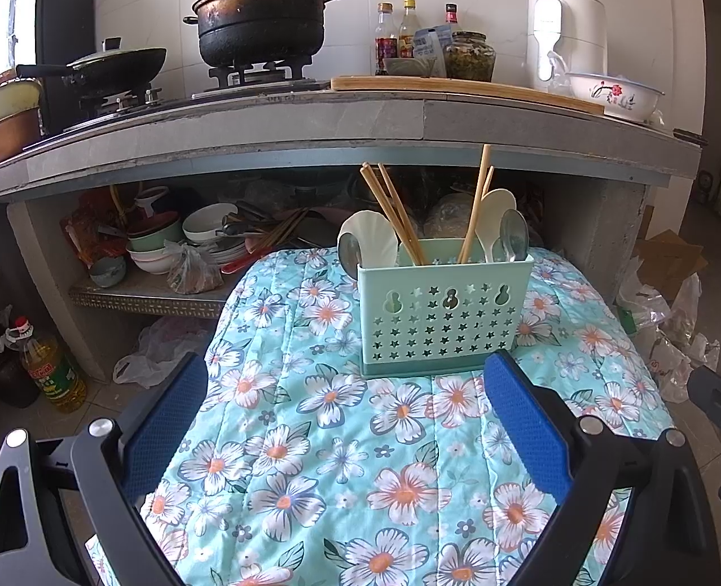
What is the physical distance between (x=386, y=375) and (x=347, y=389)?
4.9 centimetres

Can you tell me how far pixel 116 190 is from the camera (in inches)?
34.91

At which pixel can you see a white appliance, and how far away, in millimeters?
(565, 36), 531 millimeters

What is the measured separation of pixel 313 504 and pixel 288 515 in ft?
0.079

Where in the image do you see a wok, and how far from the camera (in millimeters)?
(114, 65), 499 millimeters

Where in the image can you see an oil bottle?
[52,370]

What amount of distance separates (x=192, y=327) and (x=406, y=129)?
93.4cm

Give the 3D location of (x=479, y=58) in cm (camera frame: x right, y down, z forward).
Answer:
(28.1, -52.4, 62.3)

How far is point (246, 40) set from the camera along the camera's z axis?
1.570 ft

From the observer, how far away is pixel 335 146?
1.460 feet

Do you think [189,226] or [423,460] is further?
[189,226]

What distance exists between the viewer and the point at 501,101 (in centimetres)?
39.8

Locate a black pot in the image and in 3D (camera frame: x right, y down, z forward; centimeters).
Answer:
[260, 20], at (-17.6, -48.4, 45.8)

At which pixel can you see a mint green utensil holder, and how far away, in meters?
(444,313), 0.351 meters

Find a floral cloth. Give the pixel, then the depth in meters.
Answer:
[345,437], 0.326 meters

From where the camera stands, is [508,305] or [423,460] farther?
[508,305]

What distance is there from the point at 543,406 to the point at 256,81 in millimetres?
724

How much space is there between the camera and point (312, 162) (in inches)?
19.54

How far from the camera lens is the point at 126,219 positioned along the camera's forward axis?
0.954 m

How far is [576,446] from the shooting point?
0.068m

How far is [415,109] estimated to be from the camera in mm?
412

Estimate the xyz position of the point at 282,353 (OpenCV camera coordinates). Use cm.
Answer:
(-9.5, 7.5, 41.3)

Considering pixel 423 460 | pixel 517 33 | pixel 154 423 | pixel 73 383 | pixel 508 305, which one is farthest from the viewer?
pixel 73 383
